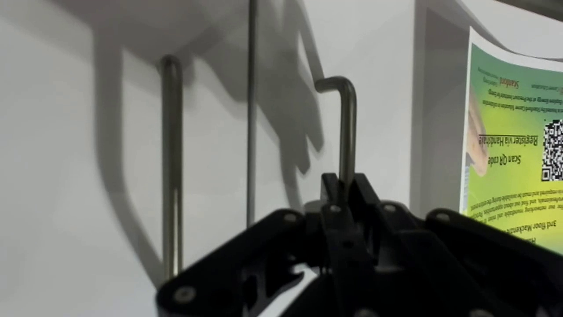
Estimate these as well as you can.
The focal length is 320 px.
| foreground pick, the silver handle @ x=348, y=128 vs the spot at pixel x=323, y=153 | the silver handle @ x=348, y=128 |
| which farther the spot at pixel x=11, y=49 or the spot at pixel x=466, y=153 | the spot at pixel x=466, y=153 |
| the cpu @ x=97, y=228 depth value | cpu not visible |
